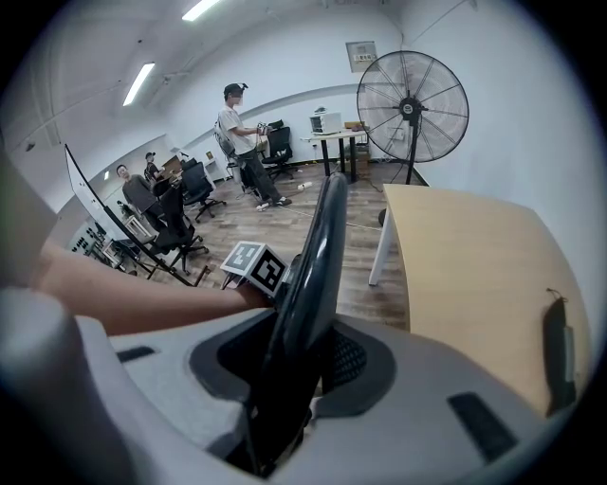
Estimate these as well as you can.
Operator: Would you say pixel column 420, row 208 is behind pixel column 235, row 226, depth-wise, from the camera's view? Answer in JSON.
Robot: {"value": false}
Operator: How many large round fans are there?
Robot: There is one large round fan.
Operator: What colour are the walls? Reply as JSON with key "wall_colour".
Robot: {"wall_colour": "white"}
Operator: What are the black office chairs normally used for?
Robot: Sitting on
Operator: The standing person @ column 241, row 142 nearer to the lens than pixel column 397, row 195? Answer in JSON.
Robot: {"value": false}
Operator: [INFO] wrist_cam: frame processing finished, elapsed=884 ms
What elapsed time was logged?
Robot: The logged elapsed time was 884 ms.
